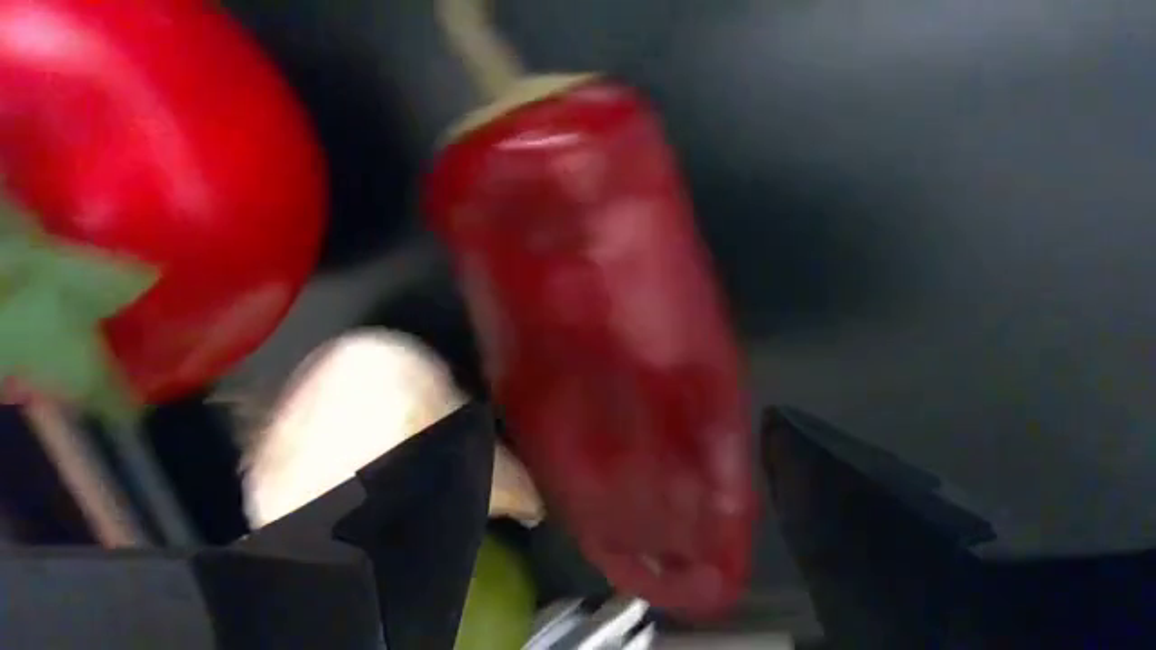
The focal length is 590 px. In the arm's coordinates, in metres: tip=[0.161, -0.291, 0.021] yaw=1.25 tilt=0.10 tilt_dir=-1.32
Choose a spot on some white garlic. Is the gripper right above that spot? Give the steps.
White garlic: at (344, 425)
Where the gripper would land: (635, 432)
Offset right in the picture ≈ -0.054 m
Offset up in the picture ≈ 0.002 m
Picture right, in the arm's axes = (cos(yaw), sin(yaw)) = (cos(1.25), sin(1.25)) = (0.315, 0.949)
Picture up, in the arm's axes = (-sin(yaw), cos(yaw)) = (-0.949, 0.315)
Move = offset right × picture right + offset up × picture up = -0.054 × (0.315, 0.949) + 0.002 × (-0.949, 0.315) = (-0.019, -0.051) m
Goal = tip + move = (0.161, -0.291) + (-0.019, -0.051) = (0.142, -0.342) m
Distance to move = √((-0.019)² + (-0.051)²) = 0.054 m
Lined up (within 0.02 m)? 0.054 ≥ 0.02, so no
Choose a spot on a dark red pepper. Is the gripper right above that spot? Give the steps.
Dark red pepper: at (605, 343)
Where the gripper would land: (635, 432)
Offset right in the picture ≈ -0.005 m
Offset up in the picture ≈ 0.022 m
Picture right, in the arm's axes = (cos(yaw), sin(yaw)) = (cos(1.25), sin(1.25)) = (0.315, 0.949)
Picture up, in the arm's axes = (-sin(yaw), cos(yaw)) = (-0.949, 0.315)
Move = offset right × picture right + offset up × picture up = -0.005 × (0.315, 0.949) + 0.022 × (-0.949, 0.315) = (-0.022, 0.002) m
Goal = tip + move = (0.161, -0.291) + (-0.022, 0.002) = (0.139, -0.289) m
Distance to move = √((-0.022)² + 0.002²) = 0.022 m
Lined up (within 0.02 m)? 0.022 ≥ 0.02, so no
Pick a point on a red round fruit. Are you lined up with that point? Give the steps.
Red round fruit: at (147, 199)
Where the gripper would land: (635, 432)
Offset right in the picture ≈ -0.068 m
Offset up in the picture ≈ 0.047 m
Picture right, in the arm's axes = (cos(yaw), sin(yaw)) = (cos(1.25), sin(1.25)) = (0.315, 0.949)
Picture up, in the arm's axes = (-sin(yaw), cos(yaw)) = (-0.949, 0.315)
Move = offset right × picture right + offset up × picture up = -0.068 × (0.315, 0.949) + 0.047 × (-0.949, 0.315) = (-0.066, -0.050) m
Goal = tip + move = (0.161, -0.291) + (-0.066, -0.050) = (0.095, -0.341) m
Distance to move = √((-0.066)² + (-0.050)²) = 0.083 m
Lined up (within 0.02 m)? 0.083 ≥ 0.02, so no
